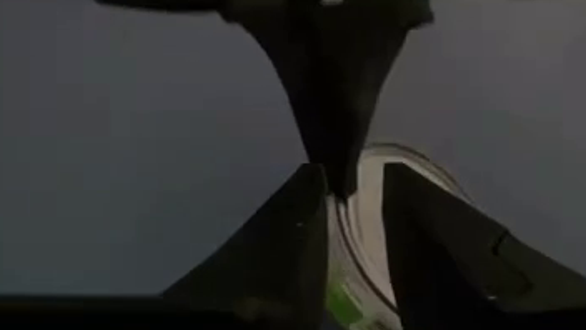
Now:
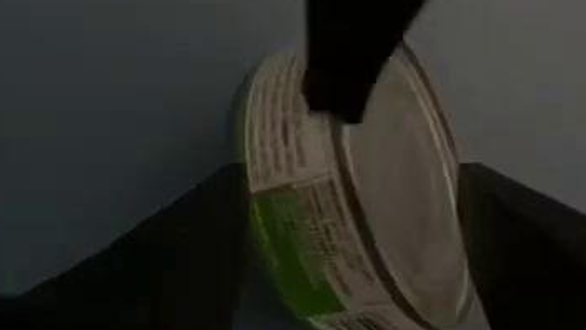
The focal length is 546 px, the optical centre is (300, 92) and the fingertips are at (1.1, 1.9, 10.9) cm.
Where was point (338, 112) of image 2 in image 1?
[335, 192]
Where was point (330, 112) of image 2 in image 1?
[333, 193]
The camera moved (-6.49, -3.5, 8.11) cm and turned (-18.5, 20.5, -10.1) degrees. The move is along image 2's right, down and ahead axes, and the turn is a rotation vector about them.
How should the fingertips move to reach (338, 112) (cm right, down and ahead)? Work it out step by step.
Same point in image 1: (335, 192)
Lens distortion: small
Corrected for the turn = (335, 192) rotated by (18.5, -20.5, 10.1) degrees = (132, 0)
Disparity in x = 132 - 338 = -206 px
Pixels from centre = 132 - 300 = -168 px
Depth = (focal length × move right - pixels from centre × move ahead) / disparity = (546 × (-6.49) - (-168) × 8.11) / (-206) = (-3543.54 - (-1362.48)) / (-206) = -2181.06 / (-206) = 10.6 cm
Right of the camera = (x - centre x) × depth / focal length = (338 - 300) × 10.6 / 546 = 0.7 cm
Down from the camera = (y - centre y) × depth / focal length = (112 - 92) × 10.6 / 546 = 0.4 cm
From the fingertips = (right, down, depth) - fingertips = (0.7, 0.4, 10.6) - (1.1, 1.9, 10.9) = (-0.4, -1.5, -0.3) cm
Would closing now pinch that exact spot? maybe
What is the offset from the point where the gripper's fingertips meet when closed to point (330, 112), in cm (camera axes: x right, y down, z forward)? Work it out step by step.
Same point in image 1: (333, 193)
Lens distortion: small
Corrected for the turn = (333, 193) rotated by (18.5, -20.5, 10.1) degrees = (129, 1)
Disparity in x = 129 - 330 = -201 px
Pixels from centre = 129 - 300 = -171 px
Depth = (focal length × move right - pixels from centre × move ahead) / disparity = (546 × (-6.49) - (-171) × 8.11) / (-201) = (-3543.54 - (-1386.81)) / (-201) = -2156.73 / (-201) = 10.7 cm
Right of the camera = (x - centre x) × depth / focal length = (330 - 300) × 10.7 / 546 = 0.6 cm
Down from the camera = (y - centre y) × depth / focal length = (112 - 92) × 10.7 / 546 = 0.4 cm
From the fingertips = (right, down, depth) - fingertips = (0.6, 0.4, 10.7) - (1.1, 1.9, 10.9) = (-0.5, -1.5, -0.2) cm
Would closing now pinch that exact spot? maybe
